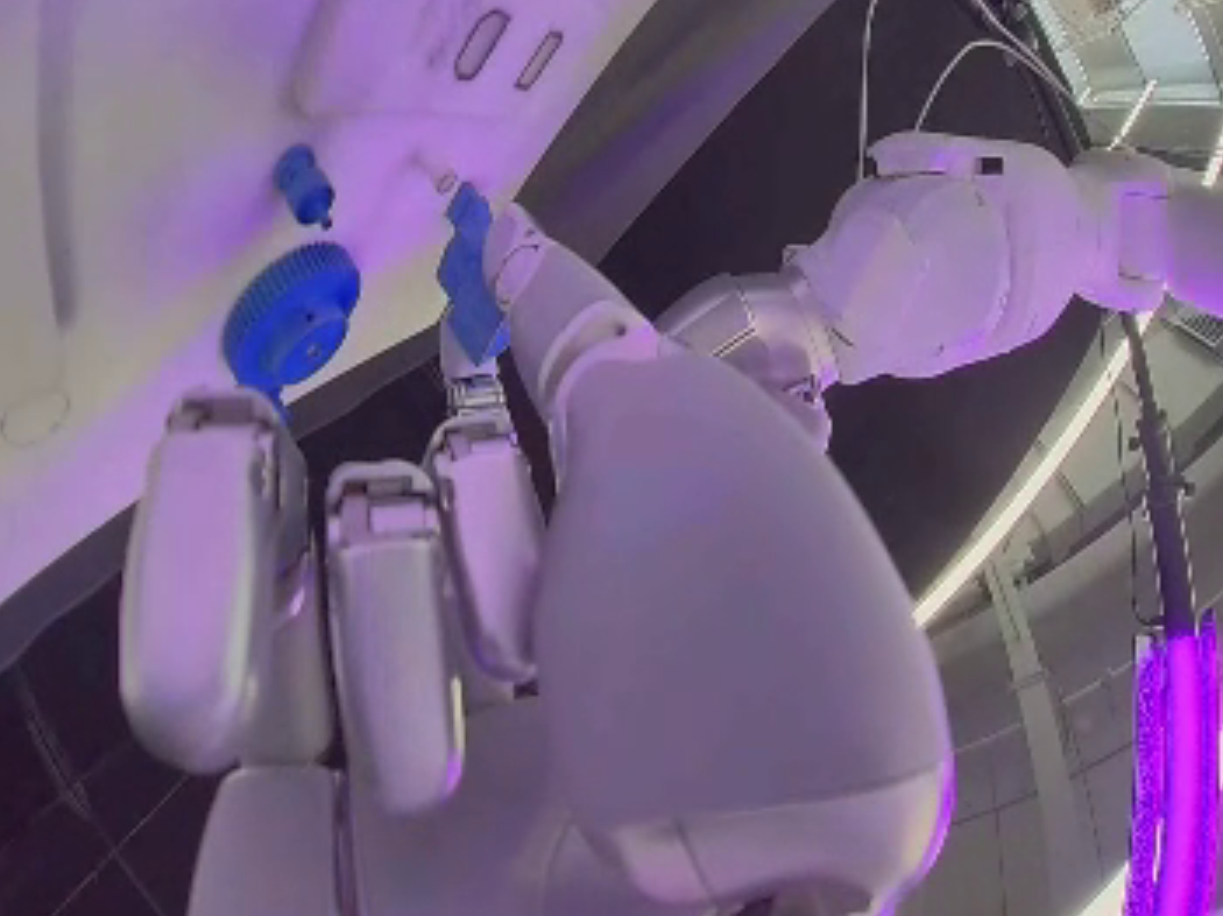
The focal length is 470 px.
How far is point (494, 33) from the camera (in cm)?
13.3
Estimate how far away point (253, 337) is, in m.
0.143
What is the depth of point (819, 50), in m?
0.523
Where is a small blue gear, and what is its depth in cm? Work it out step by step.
Position in the image: (291, 323)
Opposite edges: (234, 377), (352, 258)
Apparent size = sqrt((352 - 234)^2 + (377 - 258)^2) = 168 px
True size: about 5.9 cm
Depth = focal length * true size / apparent size = 470 * 5.9 / 168 = 16.5 cm
